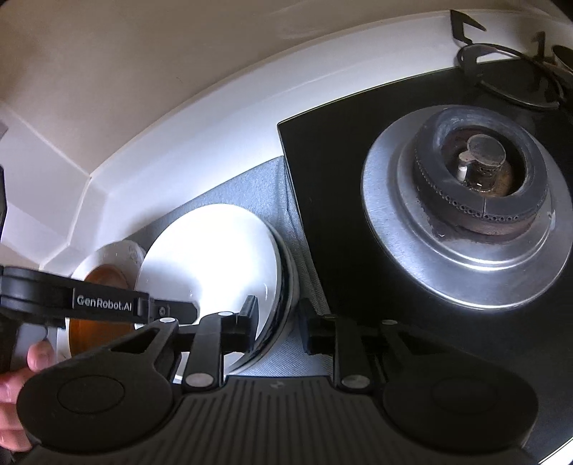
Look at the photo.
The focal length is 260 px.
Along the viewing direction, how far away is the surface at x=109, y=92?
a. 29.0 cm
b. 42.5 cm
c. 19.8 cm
a.
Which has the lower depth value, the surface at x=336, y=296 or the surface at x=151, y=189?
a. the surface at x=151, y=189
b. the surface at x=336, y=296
b.
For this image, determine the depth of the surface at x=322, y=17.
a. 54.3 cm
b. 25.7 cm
b.
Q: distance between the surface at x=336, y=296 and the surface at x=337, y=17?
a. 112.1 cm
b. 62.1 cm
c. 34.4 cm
c.
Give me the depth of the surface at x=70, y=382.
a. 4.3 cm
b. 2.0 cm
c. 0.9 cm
a.
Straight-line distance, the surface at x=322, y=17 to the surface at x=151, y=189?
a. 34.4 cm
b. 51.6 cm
a.
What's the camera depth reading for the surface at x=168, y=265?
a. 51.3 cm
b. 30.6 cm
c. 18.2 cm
c.
